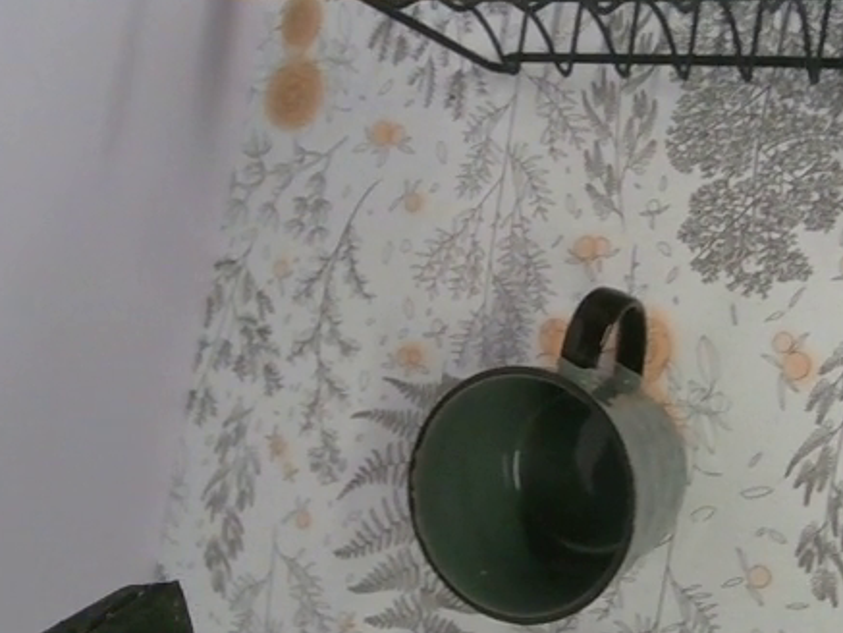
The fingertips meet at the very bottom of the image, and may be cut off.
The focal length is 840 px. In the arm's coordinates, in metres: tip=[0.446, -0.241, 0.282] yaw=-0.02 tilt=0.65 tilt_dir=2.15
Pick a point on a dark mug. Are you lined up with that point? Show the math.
Dark mug: at (546, 471)
Where the gripper would land if it went straight down: (826, 461)
Offset right in the picture: about -0.119 m
Offset up in the picture: about -0.005 m
Picture right, in the arm's axes = (cos(yaw), sin(yaw)) = (cos(-0.02), sin(-0.02)) = (1.000, -0.020)
Picture up, in the arm's axes = (-sin(yaw), cos(yaw)) = (0.020, 1.000)
Move = offset right * picture right + offset up * picture up = -0.119 * (1.000, -0.020) + (-0.005) * (0.020, 1.000) = (-0.119, -0.003) m
New position = tip + move = (0.446, -0.241) + (-0.119, -0.003) = (0.327, -0.244) m
Distance to move = sqrt((-0.119)^2 + (-0.003)^2) = 0.119 m
Lined up (within 0.02 m)? 0.119 >= 0.02, so no
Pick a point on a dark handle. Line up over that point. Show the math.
Dark handle: at (608, 307)
Where the gripper would land if it went straight down: (826, 461)
Offset right in the picture: about -0.065 m
Offset up in the picture: about 0.059 m
Picture right, in the arm's axes = (cos(yaw), sin(yaw)) = (cos(-0.02), sin(-0.02)) = (1.000, -0.020)
Picture up, in the arm's axes = (-sin(yaw), cos(yaw)) = (0.020, 1.000)
Move = offset right * picture right + offset up * picture up = -0.065 * (1.000, -0.020) + 0.059 * (0.020, 1.000) = (-0.064, 0.060) m
New position = tip + move = (0.446, -0.241) + (-0.064, 0.060) = (0.382, -0.181) m
Distance to move = sqrt((-0.064)^2 + 0.060^2) = 0.088 m
Lined up before the move (within 0.02 m)? 0.088 >= 0.02, so no
